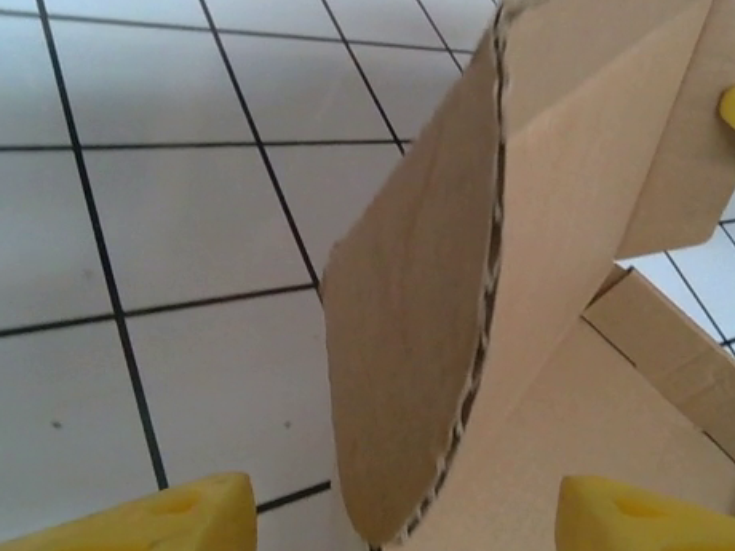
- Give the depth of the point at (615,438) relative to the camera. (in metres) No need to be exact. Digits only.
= 0.36
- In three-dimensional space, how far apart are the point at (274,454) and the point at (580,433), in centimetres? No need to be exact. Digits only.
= 18
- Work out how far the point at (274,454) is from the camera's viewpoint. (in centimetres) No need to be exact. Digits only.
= 28
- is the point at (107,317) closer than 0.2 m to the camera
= no
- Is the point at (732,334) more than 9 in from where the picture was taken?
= yes
